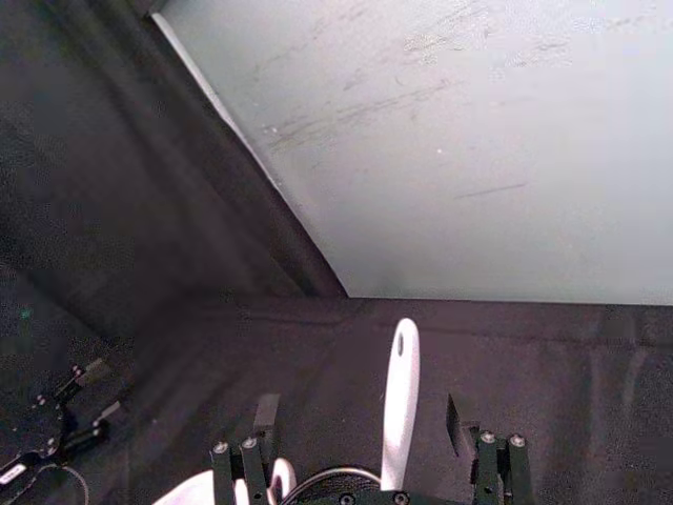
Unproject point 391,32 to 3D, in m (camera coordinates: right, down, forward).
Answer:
(0.078, -0.313, 0.581)

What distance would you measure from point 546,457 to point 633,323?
12.1 cm

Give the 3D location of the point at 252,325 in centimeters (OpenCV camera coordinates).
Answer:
(-12.3, 10.7, 61.3)

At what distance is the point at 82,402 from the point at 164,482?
0.373m

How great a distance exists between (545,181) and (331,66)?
14.83 inches

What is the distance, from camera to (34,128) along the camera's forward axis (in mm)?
742

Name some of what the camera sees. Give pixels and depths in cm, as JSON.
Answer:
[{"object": "white spoon", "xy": [400, 404], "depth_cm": 16.5}]

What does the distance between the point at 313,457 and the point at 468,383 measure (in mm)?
160

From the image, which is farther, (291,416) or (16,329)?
(16,329)

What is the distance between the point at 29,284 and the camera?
0.766m

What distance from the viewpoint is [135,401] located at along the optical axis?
0.622 meters

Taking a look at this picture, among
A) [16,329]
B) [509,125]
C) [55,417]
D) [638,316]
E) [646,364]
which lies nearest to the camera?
[646,364]

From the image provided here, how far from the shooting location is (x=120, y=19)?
0.760 meters

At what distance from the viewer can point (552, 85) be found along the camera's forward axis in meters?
0.519

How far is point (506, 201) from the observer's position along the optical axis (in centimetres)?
66.6

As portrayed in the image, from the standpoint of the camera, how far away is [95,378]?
1.533 feet

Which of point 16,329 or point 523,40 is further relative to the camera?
point 16,329

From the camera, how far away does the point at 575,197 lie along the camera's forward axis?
1.971ft
